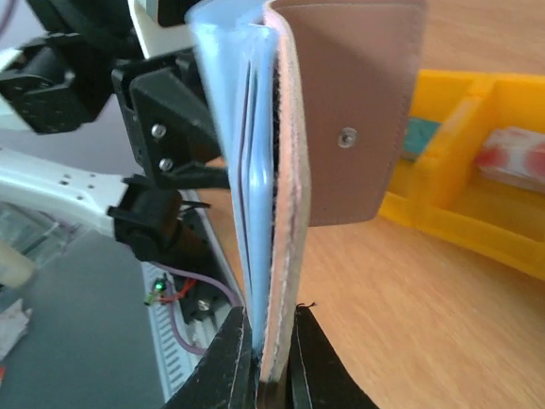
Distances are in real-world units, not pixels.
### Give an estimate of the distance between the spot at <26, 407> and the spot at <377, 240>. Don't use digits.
fifty-four centimetres

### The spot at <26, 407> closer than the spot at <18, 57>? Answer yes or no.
no

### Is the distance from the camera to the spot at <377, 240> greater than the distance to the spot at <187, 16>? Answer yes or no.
yes

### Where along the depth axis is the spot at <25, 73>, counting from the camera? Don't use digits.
twenty-seven centimetres

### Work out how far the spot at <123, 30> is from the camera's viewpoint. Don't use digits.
twenty-three centimetres

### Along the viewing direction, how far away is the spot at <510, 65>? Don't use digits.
forty-nine centimetres

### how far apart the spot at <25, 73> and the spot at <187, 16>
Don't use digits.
sixteen centimetres

